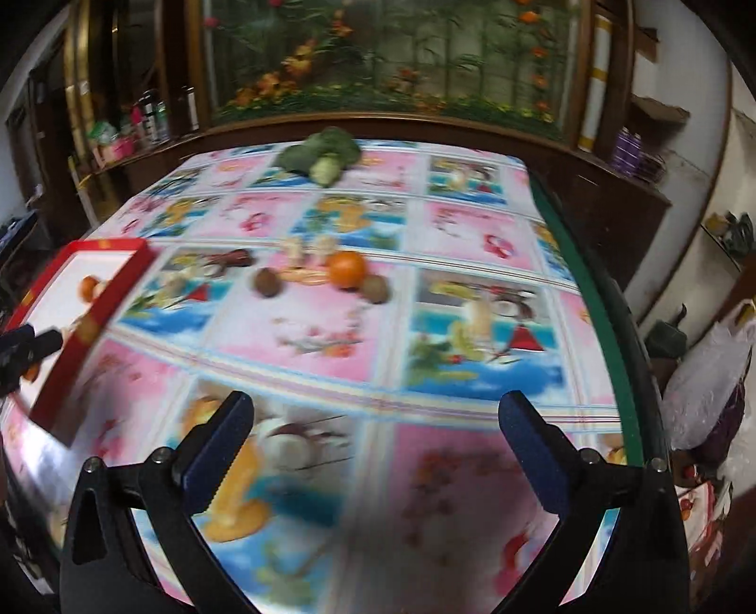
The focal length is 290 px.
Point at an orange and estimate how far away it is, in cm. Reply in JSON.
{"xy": [347, 267], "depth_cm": 22.6}
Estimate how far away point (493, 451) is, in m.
0.151
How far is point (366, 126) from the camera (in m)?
1.043
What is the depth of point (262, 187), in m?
0.412
